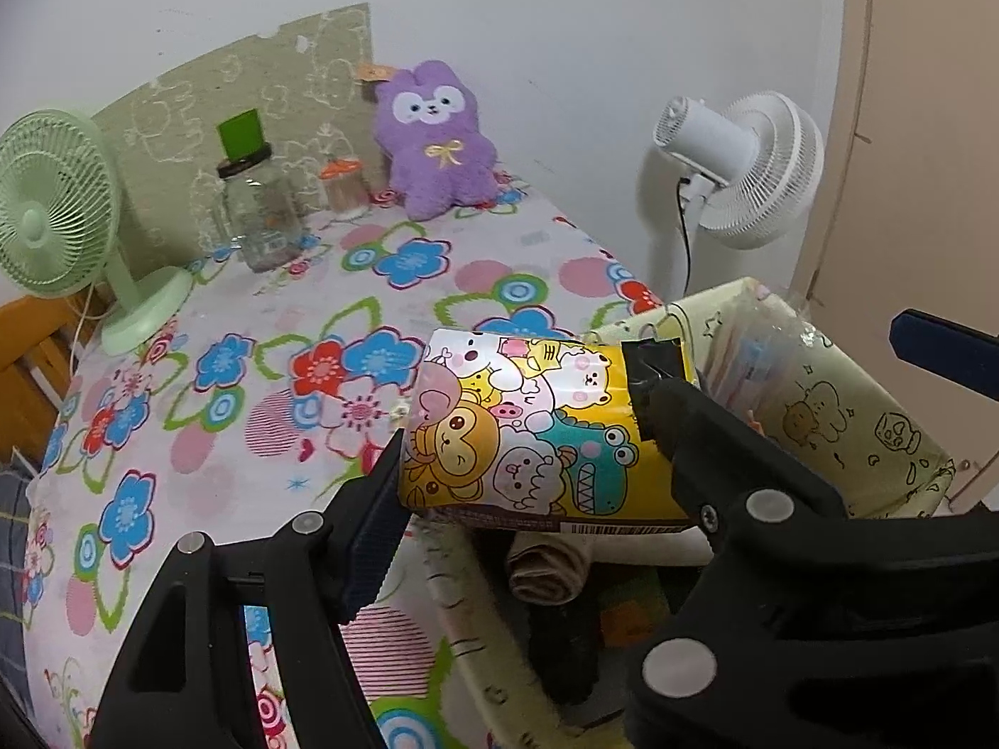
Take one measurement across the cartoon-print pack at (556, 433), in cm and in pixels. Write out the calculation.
Actual size ≈ 5.7 cm
Opposite edges: (406, 427), (642, 437)
Size in the image = √((642 − 406)² + (437 − 427)²) = 236 px
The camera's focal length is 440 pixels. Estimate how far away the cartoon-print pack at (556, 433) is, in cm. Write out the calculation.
Distance from the camera = focal length × actual size / size in the image = 440 × 5.7 / 236 = 10.6 cm
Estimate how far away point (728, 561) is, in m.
0.049
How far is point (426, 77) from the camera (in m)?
0.499
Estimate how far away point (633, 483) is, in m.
0.094
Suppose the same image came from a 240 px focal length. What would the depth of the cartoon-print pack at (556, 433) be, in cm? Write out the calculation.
Distance from the camera = focal length × actual size / size in the image = 240 × 5.7 / 236 = 5.8 cm
